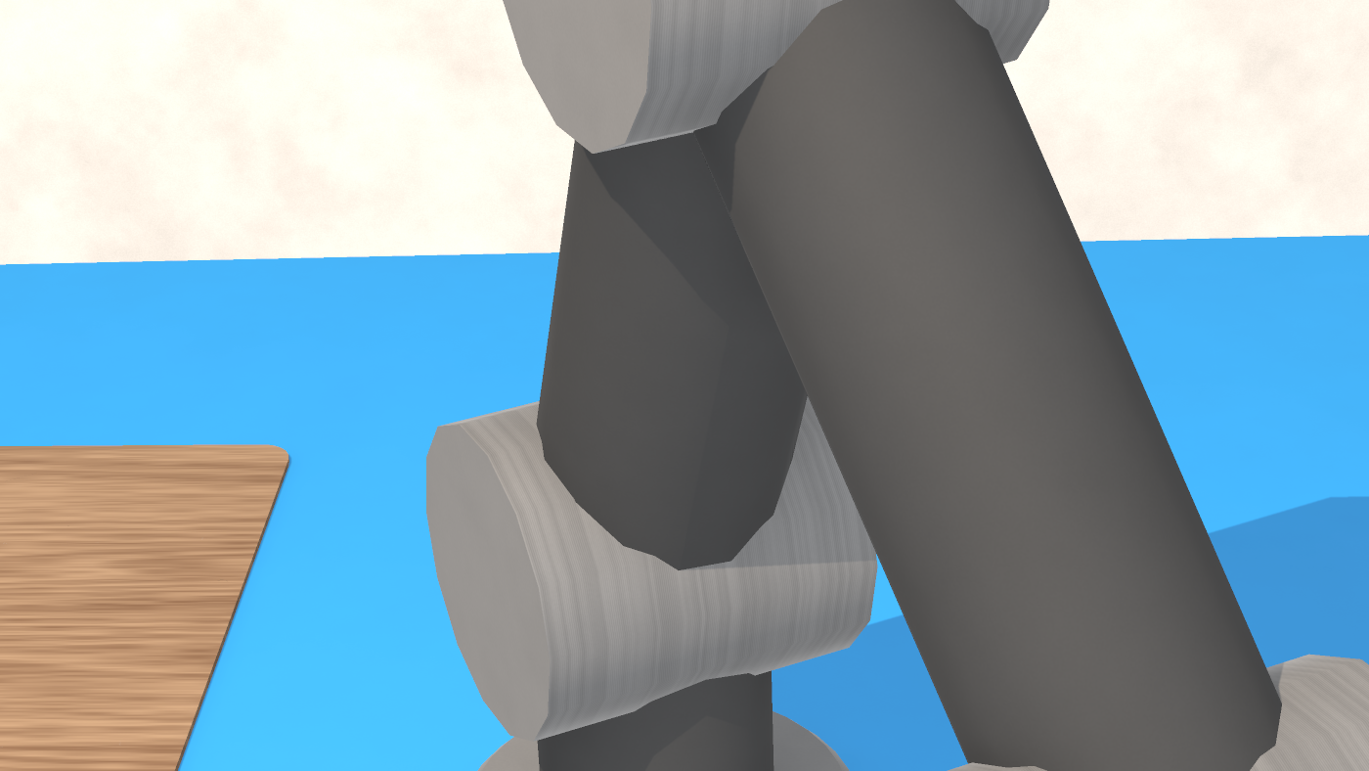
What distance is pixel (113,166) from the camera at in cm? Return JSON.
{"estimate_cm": 157.4}

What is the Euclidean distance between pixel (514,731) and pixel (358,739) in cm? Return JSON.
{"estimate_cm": 18.0}

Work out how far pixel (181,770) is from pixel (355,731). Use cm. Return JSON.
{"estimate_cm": 6.9}

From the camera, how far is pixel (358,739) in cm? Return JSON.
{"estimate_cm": 107.4}

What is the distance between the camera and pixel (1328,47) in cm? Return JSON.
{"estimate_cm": 152.3}

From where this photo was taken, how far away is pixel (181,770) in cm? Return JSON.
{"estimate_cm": 105.9}

